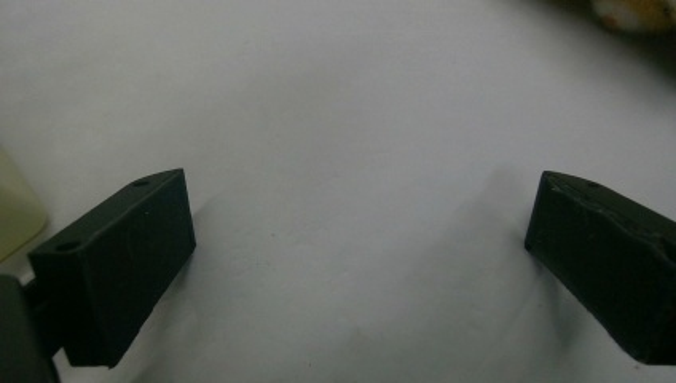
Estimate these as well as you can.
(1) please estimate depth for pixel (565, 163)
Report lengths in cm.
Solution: 11.1 cm
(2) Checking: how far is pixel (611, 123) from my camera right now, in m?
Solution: 0.118 m
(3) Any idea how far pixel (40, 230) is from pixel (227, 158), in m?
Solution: 0.054 m
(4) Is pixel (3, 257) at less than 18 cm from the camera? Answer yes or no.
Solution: yes
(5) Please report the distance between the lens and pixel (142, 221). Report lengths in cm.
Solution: 6.9 cm
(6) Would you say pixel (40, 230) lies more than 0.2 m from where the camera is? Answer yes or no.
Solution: no
